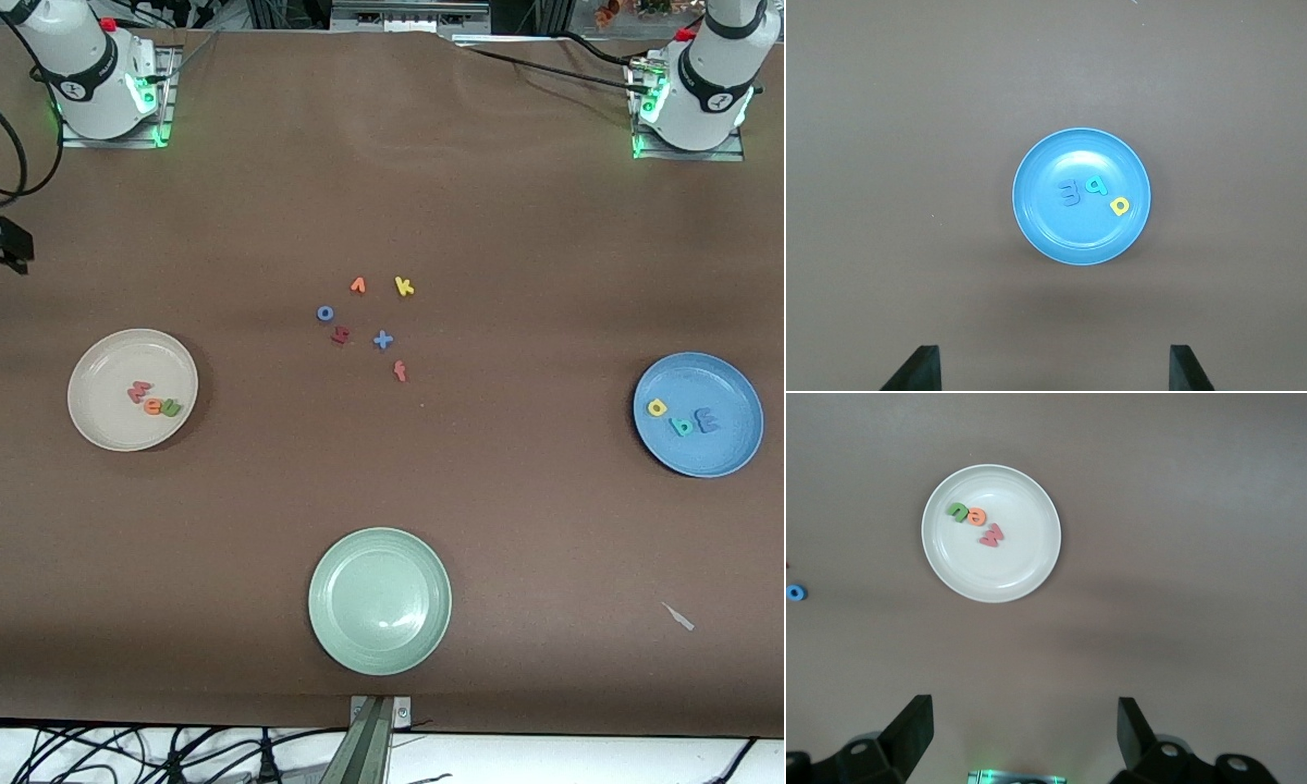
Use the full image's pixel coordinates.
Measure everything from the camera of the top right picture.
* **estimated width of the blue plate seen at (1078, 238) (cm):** 20
